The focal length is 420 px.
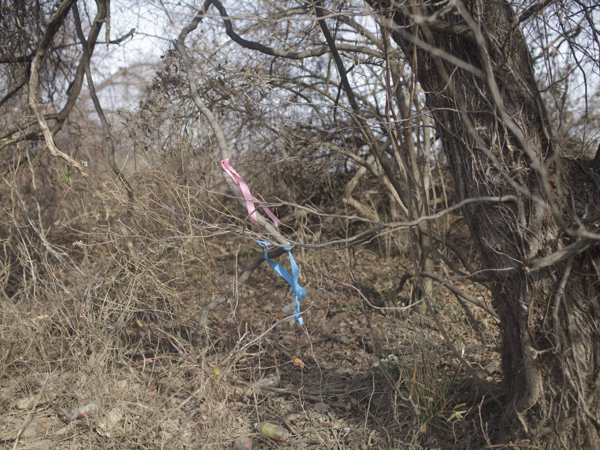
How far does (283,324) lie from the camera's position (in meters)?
4.29

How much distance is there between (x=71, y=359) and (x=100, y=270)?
0.76m

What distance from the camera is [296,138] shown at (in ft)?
13.6

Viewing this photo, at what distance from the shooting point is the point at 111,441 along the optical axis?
265 cm

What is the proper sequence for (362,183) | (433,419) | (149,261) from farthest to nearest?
(362,183), (149,261), (433,419)

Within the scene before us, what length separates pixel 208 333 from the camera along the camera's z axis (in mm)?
3065

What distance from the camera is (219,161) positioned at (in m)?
3.56

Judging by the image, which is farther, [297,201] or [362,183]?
[362,183]

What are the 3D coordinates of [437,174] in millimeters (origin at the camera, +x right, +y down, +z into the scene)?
(1898, -694, 5803)

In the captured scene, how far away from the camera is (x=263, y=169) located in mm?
4218

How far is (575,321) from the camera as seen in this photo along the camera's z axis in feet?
6.74

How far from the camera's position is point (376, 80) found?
4.56 meters

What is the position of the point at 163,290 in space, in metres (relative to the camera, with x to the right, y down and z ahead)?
(-1.03, 0.50, 3.22)

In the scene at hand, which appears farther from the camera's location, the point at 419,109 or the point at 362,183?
the point at 362,183

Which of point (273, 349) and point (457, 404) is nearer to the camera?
point (457, 404)

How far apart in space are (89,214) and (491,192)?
325cm

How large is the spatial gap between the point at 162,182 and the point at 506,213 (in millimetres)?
2432

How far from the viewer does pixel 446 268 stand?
4.21m

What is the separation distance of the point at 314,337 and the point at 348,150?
1.92 meters

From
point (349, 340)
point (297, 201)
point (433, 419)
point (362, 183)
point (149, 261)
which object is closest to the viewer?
point (433, 419)

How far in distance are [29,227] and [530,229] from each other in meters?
4.75

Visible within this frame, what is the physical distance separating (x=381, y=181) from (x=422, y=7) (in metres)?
2.85

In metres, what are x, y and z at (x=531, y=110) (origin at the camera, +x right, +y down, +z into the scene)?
(1.19, -0.59, 2.16)
